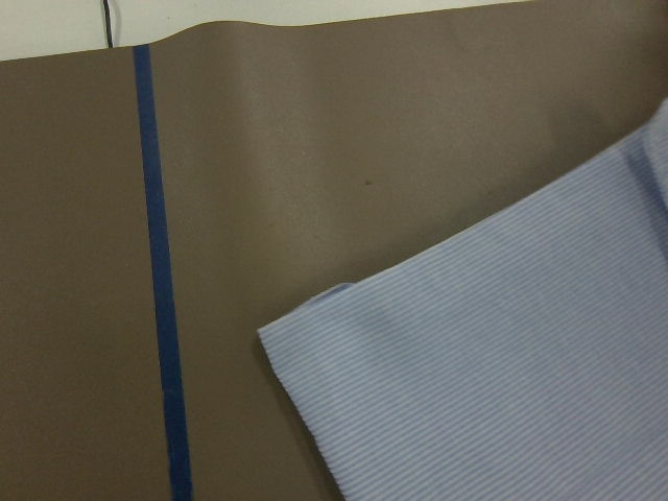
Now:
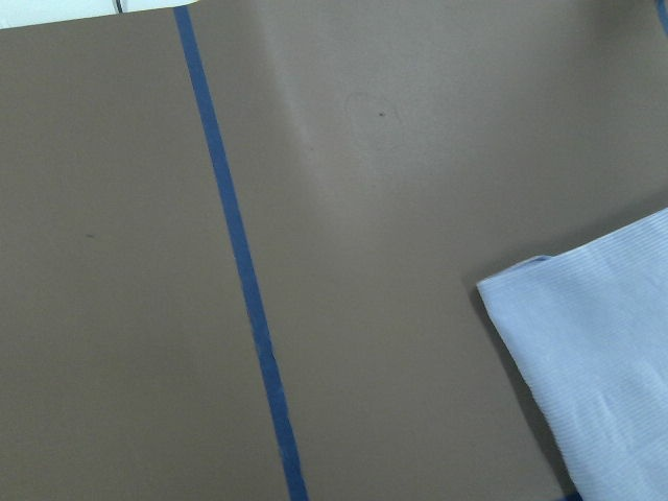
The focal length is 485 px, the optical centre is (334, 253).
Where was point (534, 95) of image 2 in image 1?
[576, 164]
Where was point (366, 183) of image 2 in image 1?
[342, 272]
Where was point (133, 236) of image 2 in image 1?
[43, 326]
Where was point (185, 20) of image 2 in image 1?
[144, 61]
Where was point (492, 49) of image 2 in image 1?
[523, 104]
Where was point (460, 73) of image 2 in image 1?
[479, 134]
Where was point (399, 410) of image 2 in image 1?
out of view
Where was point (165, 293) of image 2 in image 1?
[69, 403]
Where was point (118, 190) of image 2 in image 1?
[36, 267]
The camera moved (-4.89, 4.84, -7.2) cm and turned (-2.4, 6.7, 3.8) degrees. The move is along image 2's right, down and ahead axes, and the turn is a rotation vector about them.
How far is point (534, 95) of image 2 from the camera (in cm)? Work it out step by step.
In image 1: (576, 164)
Lens distortion: small
Corrected for the turn = (576, 164) rotated by (2.4, -6.7, -3.8) degrees = (504, 134)
Disparity in y = 134 − 95 = 39 px
Pixels from centre = 134 − 253 = -119 px
Depth = (focal length × move down − pixels from centre × move ahead) / disparity = (485 × 4.84 − (-119) × (-7.2)) / 39 = (2347.4 − 856.8) / 39 = 1490.6 / 39 = 38.2 cm
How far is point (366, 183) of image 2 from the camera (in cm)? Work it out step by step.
In image 1: (342, 272)
Lens distortion: small
Corrected for the turn = (342, 272) rotated by (2.4, -6.7, -3.8) degrees = (286, 253)
Disparity in x = 286 − 366 = -80 px
Pixels from centre = 286 − 334 = -48 px
Depth = (focal length × move right − pixels from centre × move ahead) / disparity = (485 × (-4.89) − (-48) × (-7.2)) / (-80) = (-2371.65 − 345.6) / (-80) = -2717.25 / (-80) = 34.0 cm
